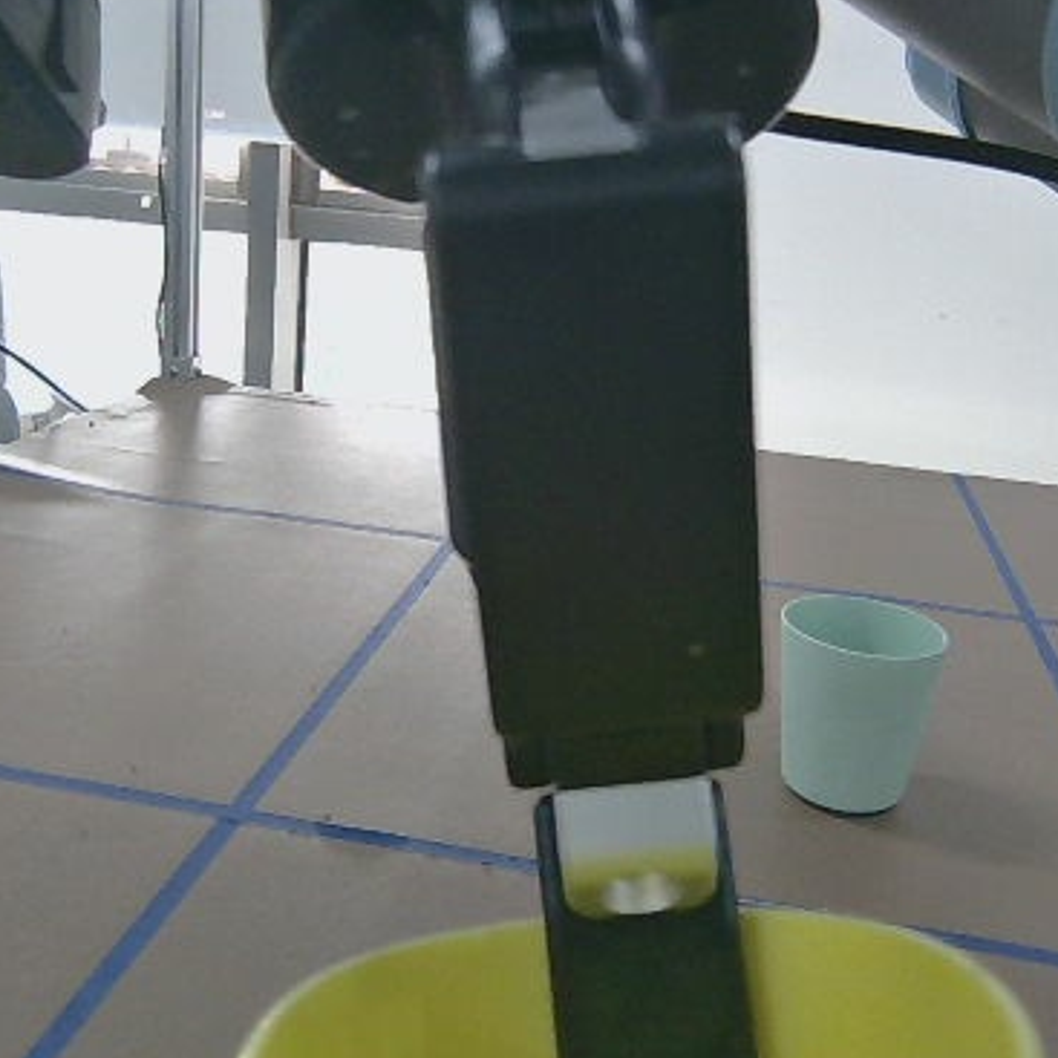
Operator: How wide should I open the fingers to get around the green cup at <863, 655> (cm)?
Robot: 6.5
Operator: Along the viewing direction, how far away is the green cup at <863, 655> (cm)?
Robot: 59.5
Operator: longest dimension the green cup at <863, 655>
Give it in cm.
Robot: 10.2
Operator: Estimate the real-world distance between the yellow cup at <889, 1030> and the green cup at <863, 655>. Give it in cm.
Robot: 44.2
